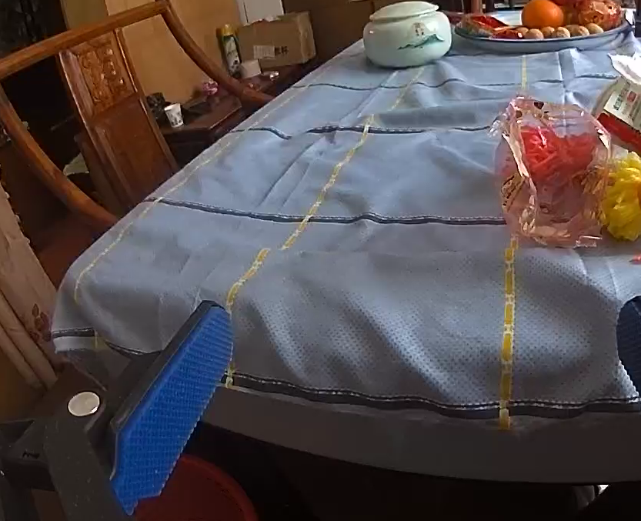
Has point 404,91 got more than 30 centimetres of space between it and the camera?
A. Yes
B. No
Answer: A
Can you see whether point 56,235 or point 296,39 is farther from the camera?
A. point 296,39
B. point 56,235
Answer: B
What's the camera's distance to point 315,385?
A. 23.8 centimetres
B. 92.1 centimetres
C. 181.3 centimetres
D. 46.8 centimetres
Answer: A
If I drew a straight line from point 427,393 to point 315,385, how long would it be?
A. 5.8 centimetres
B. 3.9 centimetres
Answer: A
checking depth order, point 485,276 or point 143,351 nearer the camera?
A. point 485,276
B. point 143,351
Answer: A
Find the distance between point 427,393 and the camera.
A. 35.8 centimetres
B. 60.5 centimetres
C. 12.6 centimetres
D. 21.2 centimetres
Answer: D
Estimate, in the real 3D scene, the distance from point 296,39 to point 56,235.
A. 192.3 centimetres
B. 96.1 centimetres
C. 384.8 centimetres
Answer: A
